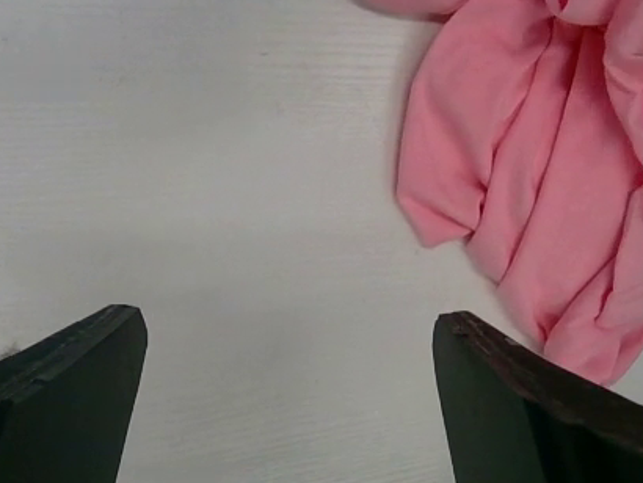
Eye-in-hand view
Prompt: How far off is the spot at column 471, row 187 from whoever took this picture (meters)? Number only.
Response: 0.311

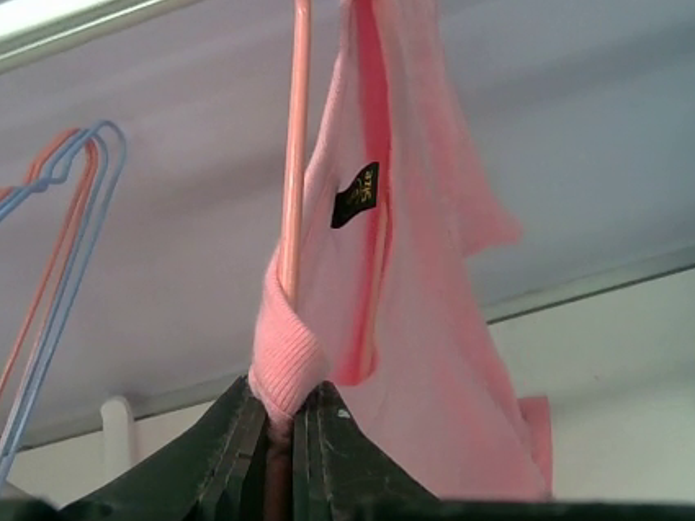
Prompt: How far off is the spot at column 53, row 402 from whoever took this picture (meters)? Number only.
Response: 0.709

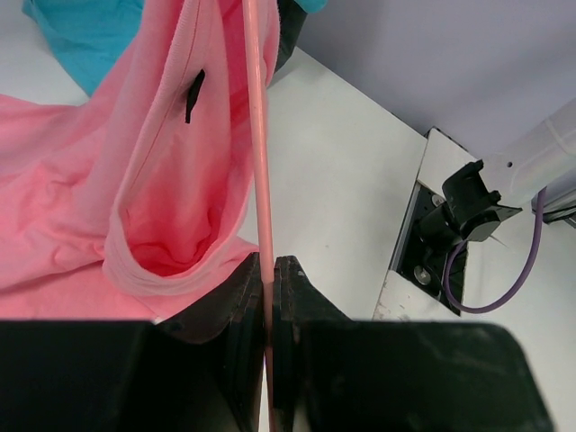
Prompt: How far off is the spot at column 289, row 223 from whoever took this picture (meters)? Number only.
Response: 0.467

